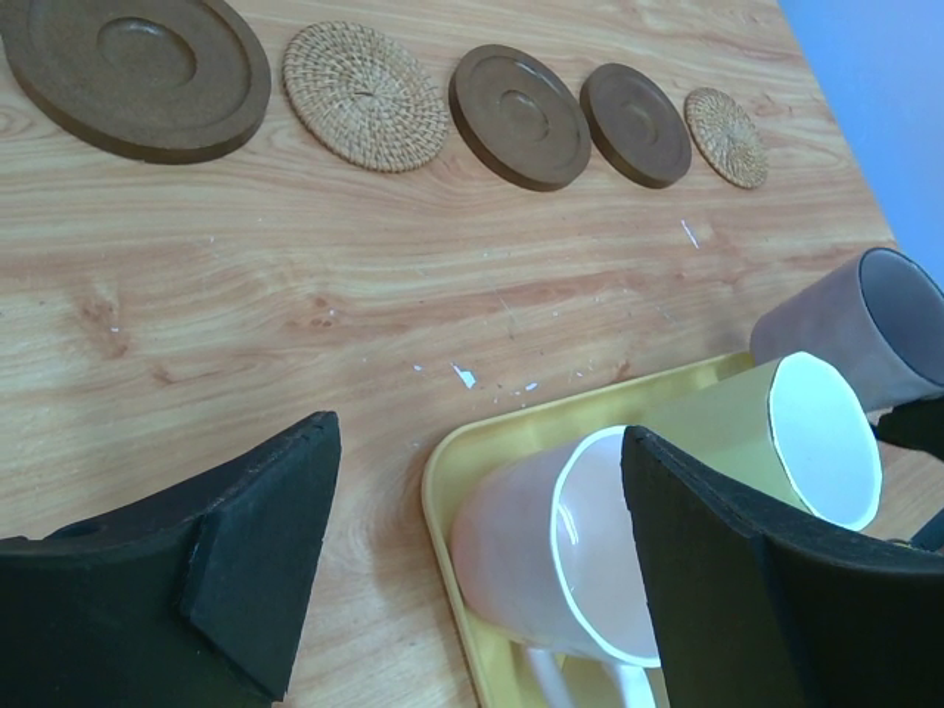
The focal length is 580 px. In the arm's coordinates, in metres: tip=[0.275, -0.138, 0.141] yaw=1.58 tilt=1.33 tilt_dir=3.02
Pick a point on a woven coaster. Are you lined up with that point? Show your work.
Woven coaster: at (362, 92)
Going straight down, the gripper lands at: (339, 506)
Gap right in the image ≈ -0.021 m (as if seen from straight overhead; perspective puts the point's pixel right of the landing spot)
Gap up in the image ≈ 0.230 m
Image right, in the arm's axes = (cos(yaw), sin(yaw)) = (cos(1.58), sin(1.58)) = (-0.009, 1.000)
Image up, in the arm's axes = (-sin(yaw), cos(yaw)) = (-1.000, -0.009)
Move = gap right · image right + gap up · image up = -0.021 · (-0.009, 1.000) + 0.230 · (-1.000, -0.009) = (-0.230, -0.023) m
Target = tip + move = (0.275, -0.138) + (-0.230, -0.023) = (0.045, -0.161) m
Length of the move = √((-0.230)² + (-0.023)²) = 0.231 m
Lined up (within 0.02 m)? 0.231 ≥ 0.02, so no
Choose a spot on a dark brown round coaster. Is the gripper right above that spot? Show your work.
Dark brown round coaster: at (519, 118)
Going straight down, the gripper lands at: (339, 506)
Gap right in the image ≈ 0.086 m
Gap up in the image ≈ 0.265 m
Image right, in the arm's axes = (cos(yaw), sin(yaw)) = (cos(1.58), sin(1.58)) = (-0.009, 1.000)
Image up, in the arm's axes = (-sin(yaw), cos(yaw)) = (-1.000, -0.009)
Move = gap right · image right + gap up · image up = 0.086 · (-0.009, 1.000) + 0.265 · (-1.000, -0.009) = (-0.266, 0.084) m
Target = tip + move = (0.275, -0.138) + (-0.266, 0.084) = (0.009, -0.054) m
Length of the move = √((-0.266)² + 0.084²) = 0.279 m
Lined up (within 0.02 m)? 0.279 ≥ 0.02, so no
